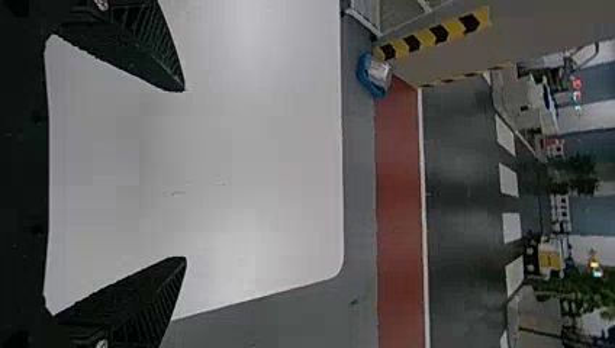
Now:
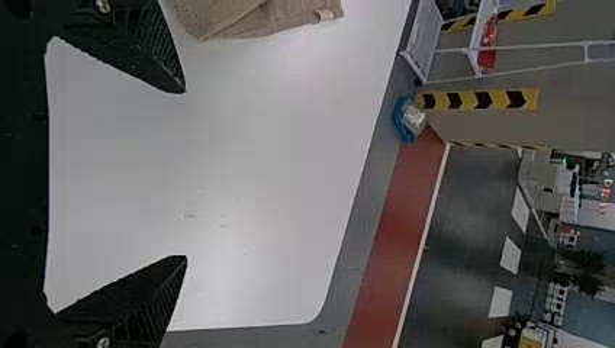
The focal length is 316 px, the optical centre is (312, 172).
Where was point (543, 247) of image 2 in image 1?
[535, 164]
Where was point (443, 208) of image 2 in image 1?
[432, 152]
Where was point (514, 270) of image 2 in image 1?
[515, 193]
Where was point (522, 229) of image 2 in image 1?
[512, 153]
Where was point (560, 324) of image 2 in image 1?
[570, 229]
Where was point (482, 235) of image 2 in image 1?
[476, 168]
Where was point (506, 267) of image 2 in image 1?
[508, 192]
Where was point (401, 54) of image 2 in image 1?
[347, 12]
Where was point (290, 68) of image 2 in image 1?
[235, 21]
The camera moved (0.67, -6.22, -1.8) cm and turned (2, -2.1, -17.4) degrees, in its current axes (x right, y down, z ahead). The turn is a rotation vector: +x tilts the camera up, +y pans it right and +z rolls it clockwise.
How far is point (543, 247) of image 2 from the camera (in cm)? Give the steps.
Same point in image 1: (535, 164)
Lens distortion: small
With the camera's turn undone = (535, 164) rotated by (-2, 2.1, 17.4) degrees = (544, 246)
Shift in x = 544 - 543 = 1 px, too small to triangulate
Depth by eye ≈ 937.4 cm
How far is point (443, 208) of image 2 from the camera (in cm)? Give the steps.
Same point in image 1: (432, 152)
Lens distortion: small
With the camera's turn undone = (432, 152) rotated by (-2, 2.1, 17.4) degrees = (444, 202)
Shift in y = 202 - 208 = -6 px, too small to triangulate
Depth by eye ≈ 324.7 cm
